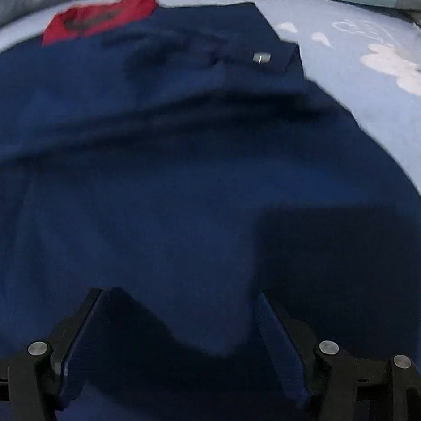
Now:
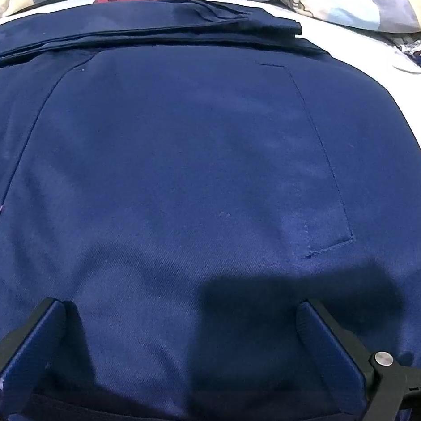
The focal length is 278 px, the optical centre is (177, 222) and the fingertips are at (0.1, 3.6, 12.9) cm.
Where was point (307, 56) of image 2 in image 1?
[306, 122]
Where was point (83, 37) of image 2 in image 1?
[19, 137]
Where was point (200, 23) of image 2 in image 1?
[159, 94]
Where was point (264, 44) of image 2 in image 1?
[251, 116]
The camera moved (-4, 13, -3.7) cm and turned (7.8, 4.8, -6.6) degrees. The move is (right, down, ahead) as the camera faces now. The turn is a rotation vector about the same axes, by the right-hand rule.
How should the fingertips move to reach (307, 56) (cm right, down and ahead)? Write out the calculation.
Match in image 1: (306, 122)
Lens distortion: too large to triangulate
Estimated depth ~ 21.4 cm
Right of the camera ~ 12.7 cm
Down from the camera ~ -16.3 cm
From the fingertips = (right, down, depth) - fingertips = (12.7, -16.3, 21.4) - (0.1, 3.6, 12.9) = (12.6, -19.9, 8.5) cm
If I closed now, would that point be between the fingertips? no
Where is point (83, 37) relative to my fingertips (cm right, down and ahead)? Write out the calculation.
Match in image 1: (19, 137)
Lens distortion: too large to triangulate
Estimated depth ~ 22.0 cm
Right of the camera ~ -9.4 cm
Down from the camera ~ -18.5 cm
From the fingertips = (right, down, depth) - fingertips = (-9.4, -18.5, 22.0) - (0.1, 3.6, 12.9) = (-9.5, -22.1, 9.1) cm
If I closed now, would that point be between the fingertips? no
